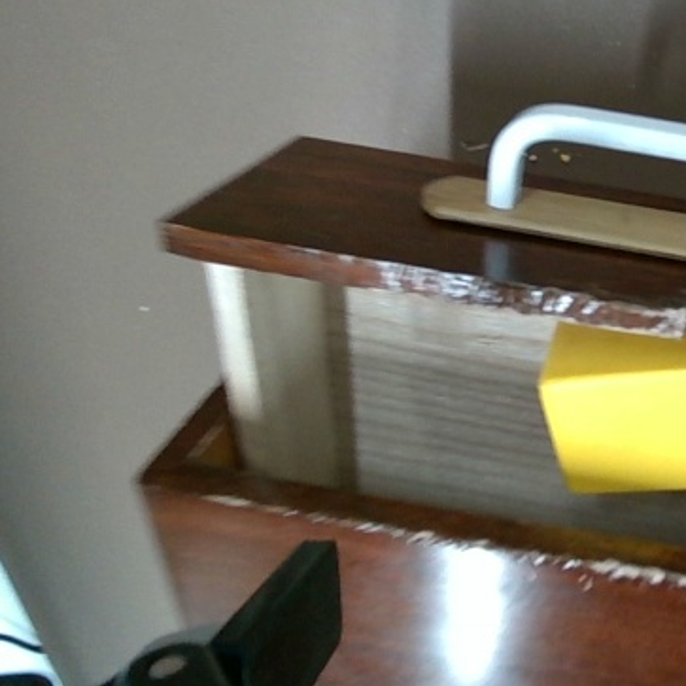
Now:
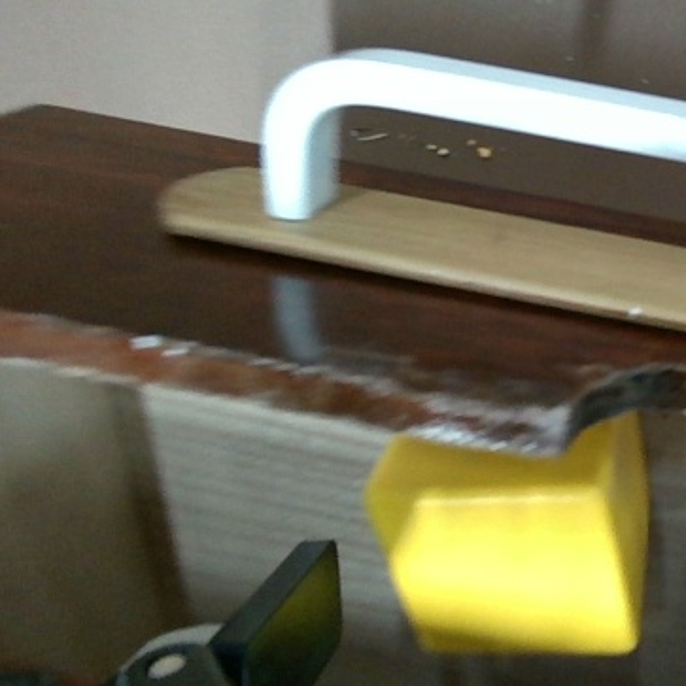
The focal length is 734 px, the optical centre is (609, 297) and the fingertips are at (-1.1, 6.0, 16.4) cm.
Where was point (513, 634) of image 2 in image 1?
[628, 474]
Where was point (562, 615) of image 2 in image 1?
[663, 454]
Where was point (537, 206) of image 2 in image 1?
[643, 198]
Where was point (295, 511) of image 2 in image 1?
[449, 422]
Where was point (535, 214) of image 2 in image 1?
[644, 203]
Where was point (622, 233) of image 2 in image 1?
out of view
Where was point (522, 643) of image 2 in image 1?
[633, 483]
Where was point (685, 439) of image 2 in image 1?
out of view
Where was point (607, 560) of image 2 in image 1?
out of view
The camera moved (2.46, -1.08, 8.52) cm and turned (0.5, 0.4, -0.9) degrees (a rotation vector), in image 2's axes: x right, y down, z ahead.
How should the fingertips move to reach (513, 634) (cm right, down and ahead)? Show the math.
In image 1: (628, 474)
Lens distortion: small
Corrected for the turn = (628, 474) rotated by (-0.5, -0.4, 0.9) degrees = (620, 481)
Shift in y = 481 - 634 = -153 px
Pixels from centre = 481 - 297 = 184 px
Depth = (focal length · move down - pixels from centre · move ahead) / shift = (734 · (-1.08) - 184 · 8.52) / (-153) = (-792.72 - 1567.68) / (-153) = -2360.4 / (-153) = 15.4 cm
Right of the camera = (x - centre x) · depth / focal length = (513 - 609) · 15.4 / 734 = -2.0 cm
Down from the camera = (y - centre y) · depth / focal length = (634 - 297) · 15.4 / 734 = 7.1 cm
From the fingertips = (right, down, depth) - fingertips = (-2.0, 7.1, 15.4) - (-1.1, 6.0, 16.4) = (-0.9, 1.1, -1.0) cm
Between the fingers? maybe
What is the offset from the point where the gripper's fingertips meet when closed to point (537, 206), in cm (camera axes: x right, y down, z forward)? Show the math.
In image 1: (643, 198)
Lens distortion: small
Corrected for the turn = (643, 198) rotated by (-0.5, -0.4, 0.9) degrees = (639, 205)
Shift in x = 639 - 537 = 102 px
Pixels from centre = 639 - 609 = 30 px
Depth = (focal length · move right - pixels from centre · move ahead) / shift = (734 · 2.46 - 30 · 8.52) / 102 = (1805.64 - 255.6) / 102 = 1550.04 / 102 = 15.2 cm
Right of the camera = (x - centre x) · depth / focal length = (537 - 609) · 15.2 / 734 = -1.5 cm
Down from the camera = (y - centre y) · depth / focal length = (206 - 297) · 15.2 / 734 = -1.9 cm
From the fingertips = (right, down, depth) - fingertips = (-1.5, -1.9, 15.2) - (-1.1, 6.0, 16.4) = (-0.4, -7.9, -1.2) cm
Between the fingers? no
